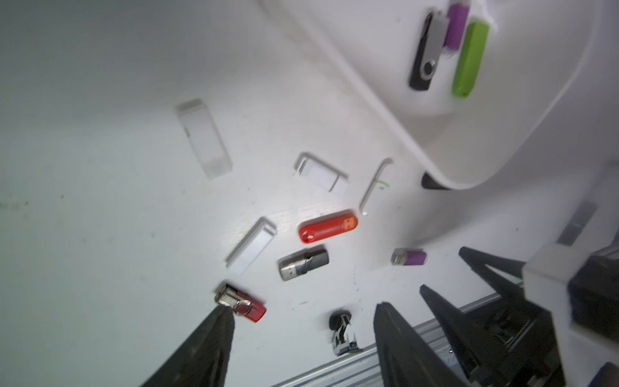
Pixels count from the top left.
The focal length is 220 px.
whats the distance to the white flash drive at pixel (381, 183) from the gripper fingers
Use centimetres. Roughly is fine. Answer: 16
